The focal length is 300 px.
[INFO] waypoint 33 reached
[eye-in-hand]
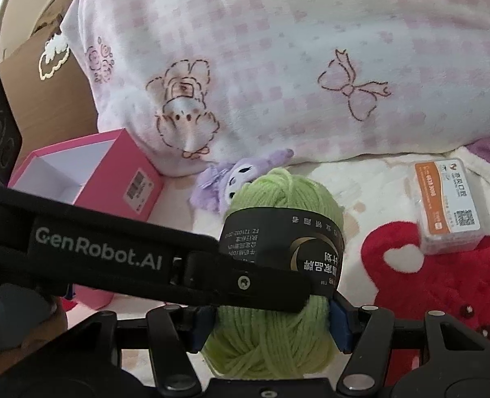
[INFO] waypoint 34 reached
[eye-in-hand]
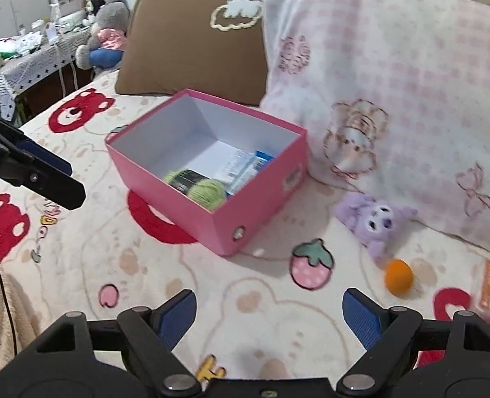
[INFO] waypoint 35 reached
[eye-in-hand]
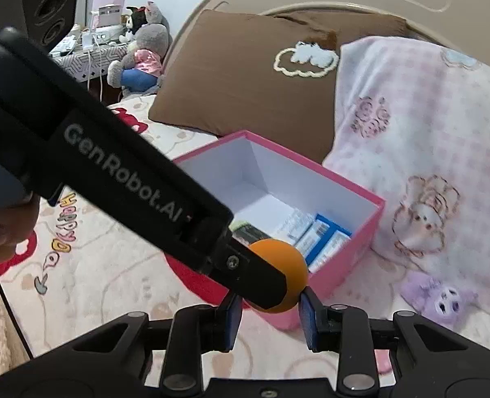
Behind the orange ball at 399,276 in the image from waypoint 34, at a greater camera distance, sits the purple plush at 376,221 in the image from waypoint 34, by 55mm.
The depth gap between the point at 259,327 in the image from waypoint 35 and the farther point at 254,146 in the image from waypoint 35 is 197mm.
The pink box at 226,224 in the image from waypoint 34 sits 387mm from the camera.
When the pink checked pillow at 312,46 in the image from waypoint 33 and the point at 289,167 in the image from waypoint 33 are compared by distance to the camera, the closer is the pink checked pillow at 312,46 in the image from waypoint 33.
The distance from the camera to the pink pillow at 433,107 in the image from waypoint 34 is 371mm.
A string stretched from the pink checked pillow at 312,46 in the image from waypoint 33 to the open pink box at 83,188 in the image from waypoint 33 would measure 285mm.
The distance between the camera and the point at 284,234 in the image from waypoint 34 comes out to 449mm.
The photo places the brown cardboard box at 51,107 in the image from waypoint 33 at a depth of 553mm.
